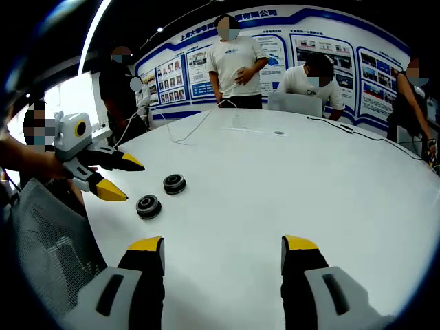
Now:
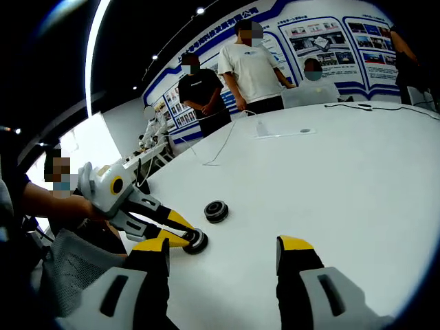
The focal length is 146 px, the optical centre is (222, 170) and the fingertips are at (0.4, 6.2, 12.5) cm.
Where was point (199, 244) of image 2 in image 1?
[151, 210]
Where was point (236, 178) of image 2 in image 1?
[200, 159]
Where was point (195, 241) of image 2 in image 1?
[148, 206]
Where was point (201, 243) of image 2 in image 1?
[153, 209]
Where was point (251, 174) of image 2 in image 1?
[214, 159]
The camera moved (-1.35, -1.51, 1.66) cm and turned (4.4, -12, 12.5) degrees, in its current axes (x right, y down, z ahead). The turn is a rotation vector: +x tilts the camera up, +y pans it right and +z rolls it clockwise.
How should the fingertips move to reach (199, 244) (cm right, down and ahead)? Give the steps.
In image 1: (151, 210)
Lens distortion: too large to triangulate
Estimated depth ≈ 19.0 cm
Right of the camera ≈ -3.5 cm
Down from the camera ≈ 10.7 cm
From the fingertips = (right, down, depth) - fingertips = (-3.5, 10.7, 19.0) - (0.4, 6.2, 12.5) = (-3.9, 4.5, 6.5) cm
Would closing now pinch that exact spot? no
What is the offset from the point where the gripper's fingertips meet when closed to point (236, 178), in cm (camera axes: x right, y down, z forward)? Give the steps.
In image 1: (200, 159)
Lens distortion: small
Without the rotation = (200, 159) rotated by (-4.4, 12, -12.5) degrees = (230, 172)
Disparity in x = 230 - 236 = -6 px, too small to triangulate
Estimated depth ≈ 35.6 cm
Right of the camera = (x - centre x) · depth / focal length = (236 - 222) · 35.6 / 146 = 3.4 cm
Down from the camera = (y - centre y) · depth / focal length = (178 - 170) · 35.6 / 146 = 2.0 cm
From the fingertips = (right, down, depth) - fingertips = (3.4, 2.0, 35.6) - (0.4, 6.2, 12.5) = (3.0, -4.2, 23.1) cm
Would closing now pinch that exact spot? no
